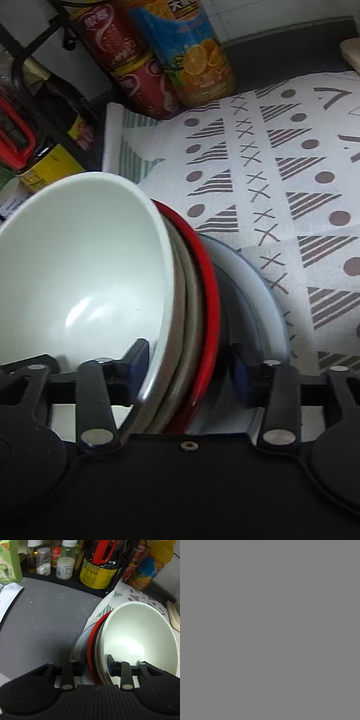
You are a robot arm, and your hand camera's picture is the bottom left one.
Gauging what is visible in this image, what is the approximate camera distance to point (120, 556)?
0.673 feet

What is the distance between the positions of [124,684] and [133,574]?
41.8cm

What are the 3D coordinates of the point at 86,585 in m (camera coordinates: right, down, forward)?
(-0.011, -0.133, 0.284)

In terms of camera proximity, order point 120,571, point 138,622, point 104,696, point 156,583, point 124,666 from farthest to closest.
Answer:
1. point 156,583
2. point 120,571
3. point 138,622
4. point 124,666
5. point 104,696

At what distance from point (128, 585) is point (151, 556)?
16.0 centimetres

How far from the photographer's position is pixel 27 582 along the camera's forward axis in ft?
0.909

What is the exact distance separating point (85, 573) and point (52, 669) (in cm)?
25.9

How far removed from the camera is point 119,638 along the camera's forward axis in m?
0.186

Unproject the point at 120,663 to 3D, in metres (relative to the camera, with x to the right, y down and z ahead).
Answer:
(0.031, 0.035, 0.100)

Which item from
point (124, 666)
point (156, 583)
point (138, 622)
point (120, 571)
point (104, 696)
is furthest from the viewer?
point (156, 583)

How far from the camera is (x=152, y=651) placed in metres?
0.179

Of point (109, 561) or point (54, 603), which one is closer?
point (109, 561)

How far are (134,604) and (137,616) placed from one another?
3.2cm

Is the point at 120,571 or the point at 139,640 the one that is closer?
the point at 139,640

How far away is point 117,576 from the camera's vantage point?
0.237m

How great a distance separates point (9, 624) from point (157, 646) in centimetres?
35.7

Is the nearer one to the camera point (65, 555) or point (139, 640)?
point (139, 640)

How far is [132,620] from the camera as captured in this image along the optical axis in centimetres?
17.2

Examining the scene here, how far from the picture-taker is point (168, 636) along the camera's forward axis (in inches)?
5.85

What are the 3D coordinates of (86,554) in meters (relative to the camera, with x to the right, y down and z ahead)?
(-0.013, -0.204, 0.222)

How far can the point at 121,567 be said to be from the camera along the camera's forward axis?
0.210 meters

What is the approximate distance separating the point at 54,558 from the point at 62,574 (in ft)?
0.236

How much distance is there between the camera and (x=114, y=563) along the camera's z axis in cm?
21.9
